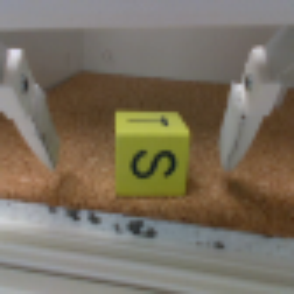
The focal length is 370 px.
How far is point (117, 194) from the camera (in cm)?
18.0
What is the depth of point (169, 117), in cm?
19.3
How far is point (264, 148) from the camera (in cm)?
24.7
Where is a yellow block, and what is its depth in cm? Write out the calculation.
Location: (152, 148)
Endpoints: (117, 154), (187, 154)
Apparent size = 187 − 117 = 70 px
Real size ≈ 3.3 cm
Depth = focal length × real size ÷ apparent size = 370 × 3.3 ÷ 70 = 17.4 cm
